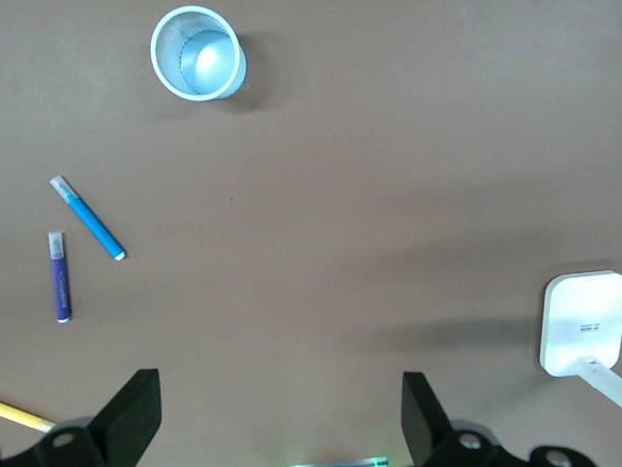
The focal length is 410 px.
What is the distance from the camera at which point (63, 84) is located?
0.51 m

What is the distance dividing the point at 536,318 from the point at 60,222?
0.70 metres

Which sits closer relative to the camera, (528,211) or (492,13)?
(492,13)

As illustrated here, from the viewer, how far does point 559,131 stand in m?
0.55

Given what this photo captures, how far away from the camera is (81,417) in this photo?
630 mm

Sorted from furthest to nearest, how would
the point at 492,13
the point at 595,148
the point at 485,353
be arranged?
the point at 485,353, the point at 595,148, the point at 492,13

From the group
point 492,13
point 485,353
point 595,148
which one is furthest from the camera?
point 485,353

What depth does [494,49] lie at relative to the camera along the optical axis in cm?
51.6

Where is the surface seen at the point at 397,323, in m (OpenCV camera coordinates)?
(0.127, 0.134, 0.609)

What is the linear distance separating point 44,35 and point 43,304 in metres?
0.36

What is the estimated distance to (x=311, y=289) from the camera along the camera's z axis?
0.59m

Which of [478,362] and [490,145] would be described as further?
[478,362]

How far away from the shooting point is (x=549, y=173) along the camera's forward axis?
0.56 metres

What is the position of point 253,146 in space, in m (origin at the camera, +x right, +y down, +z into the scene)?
(-0.075, -0.114, 0.536)

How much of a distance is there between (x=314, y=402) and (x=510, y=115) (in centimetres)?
50.2

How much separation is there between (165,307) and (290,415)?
0.26 m

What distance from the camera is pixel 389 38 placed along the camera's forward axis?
0.51 metres

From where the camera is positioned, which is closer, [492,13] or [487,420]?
[492,13]

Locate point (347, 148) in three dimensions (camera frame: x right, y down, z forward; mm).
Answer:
(47, -112, 540)

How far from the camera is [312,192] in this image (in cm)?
55.4

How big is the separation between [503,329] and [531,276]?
90mm

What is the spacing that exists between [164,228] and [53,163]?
163 millimetres

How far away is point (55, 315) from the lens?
1.924ft
